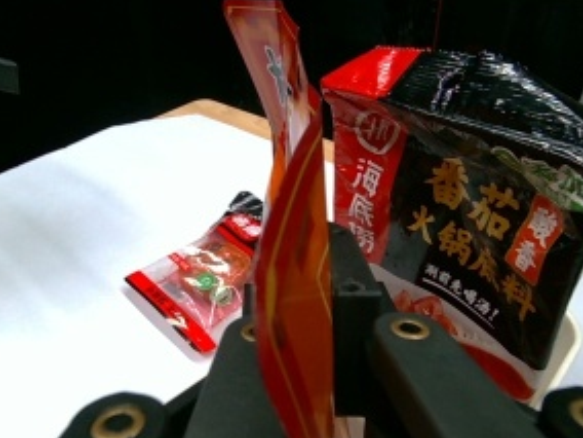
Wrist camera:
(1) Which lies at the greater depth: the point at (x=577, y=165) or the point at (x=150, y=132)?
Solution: The point at (x=150, y=132).
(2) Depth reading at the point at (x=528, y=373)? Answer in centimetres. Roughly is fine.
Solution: Approx. 19 centimeters.
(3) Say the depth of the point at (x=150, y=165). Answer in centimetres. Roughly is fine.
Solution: Approx. 55 centimeters.
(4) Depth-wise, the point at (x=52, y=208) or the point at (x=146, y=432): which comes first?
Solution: The point at (x=146, y=432).
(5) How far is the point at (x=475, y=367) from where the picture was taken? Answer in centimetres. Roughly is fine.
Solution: Approx. 6 centimeters.
